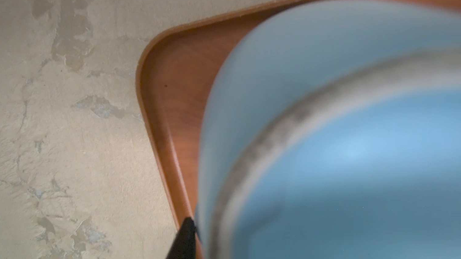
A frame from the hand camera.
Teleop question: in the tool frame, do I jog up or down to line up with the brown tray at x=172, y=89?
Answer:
Up
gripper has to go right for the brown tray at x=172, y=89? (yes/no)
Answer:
No
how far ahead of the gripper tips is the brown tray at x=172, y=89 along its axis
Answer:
6.7 centimeters
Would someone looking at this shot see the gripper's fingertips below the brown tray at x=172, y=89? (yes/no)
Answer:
Yes
